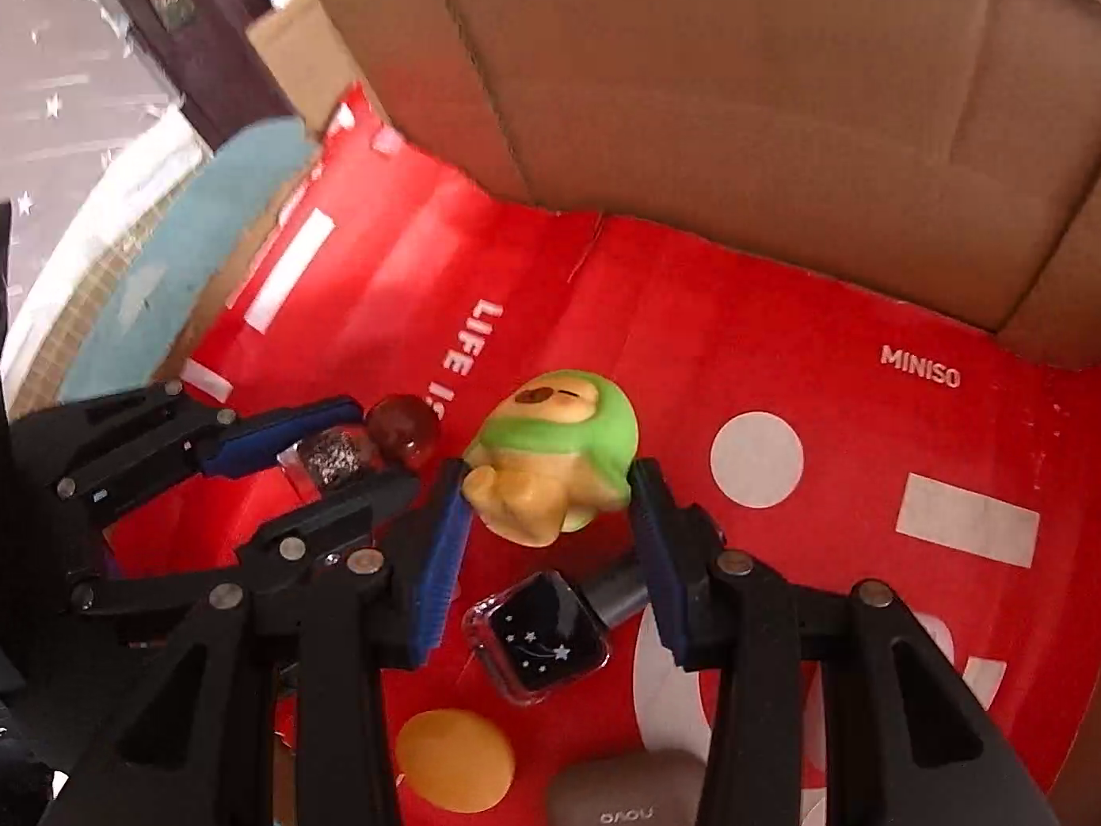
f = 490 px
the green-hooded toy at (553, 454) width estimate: 4.3 centimetres
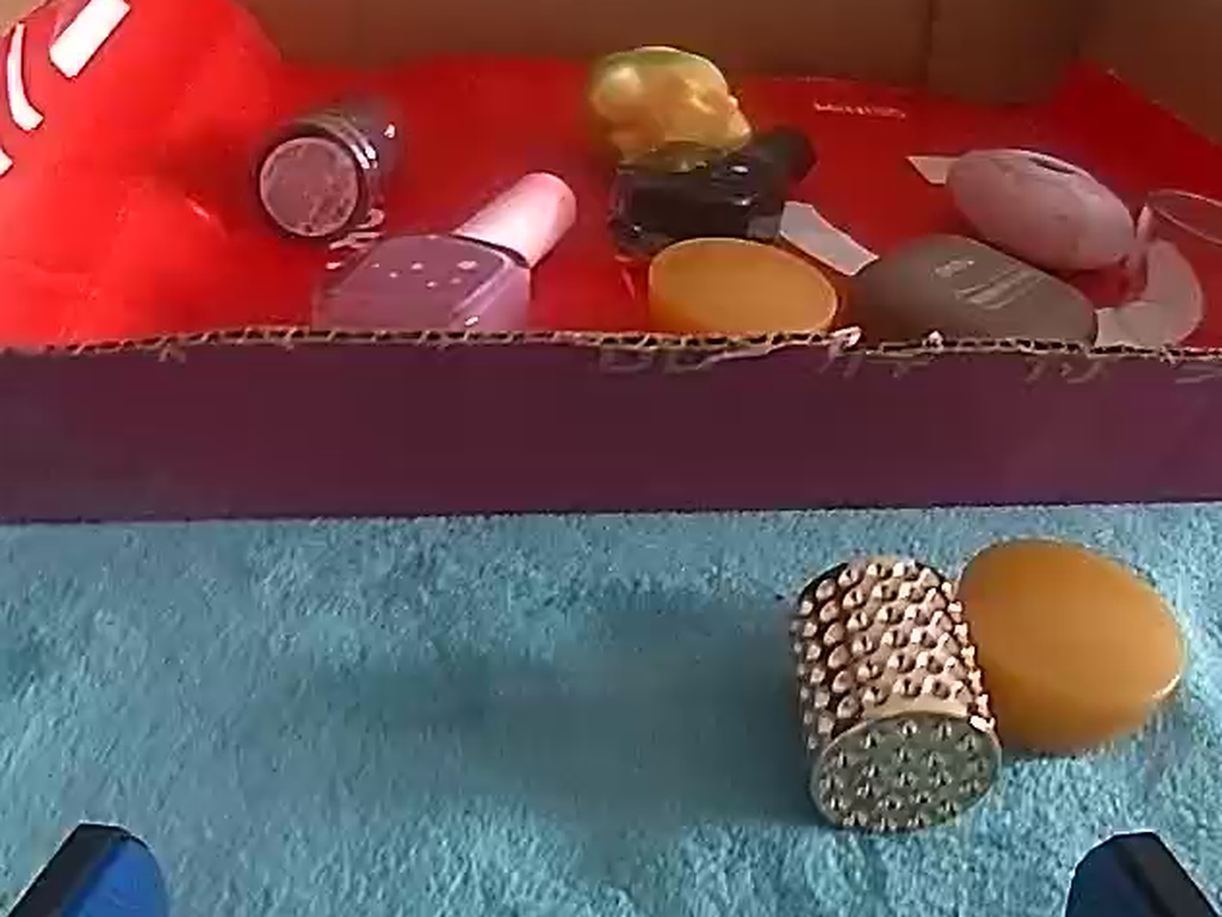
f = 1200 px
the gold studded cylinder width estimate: 2.3 centimetres
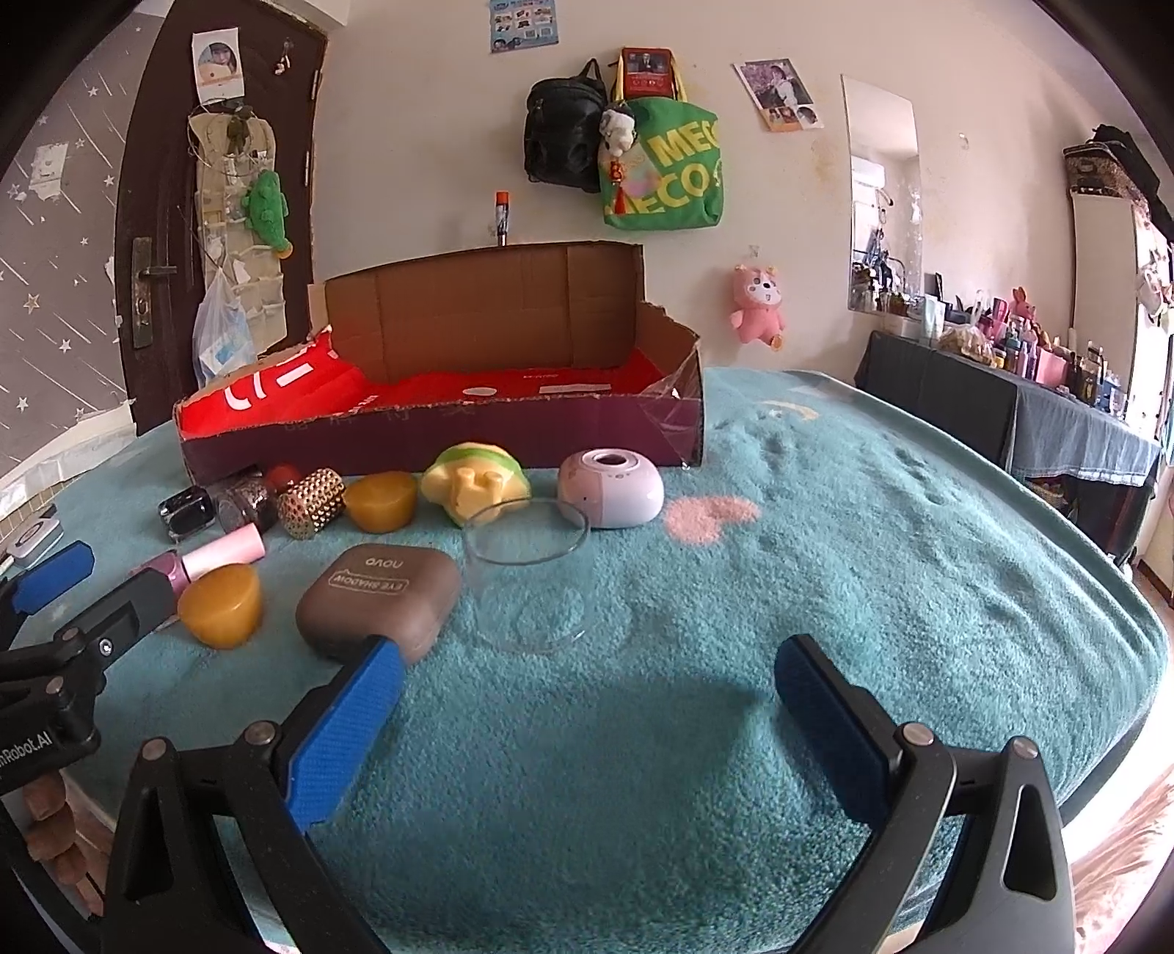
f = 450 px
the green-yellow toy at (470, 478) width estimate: 4.2 centimetres
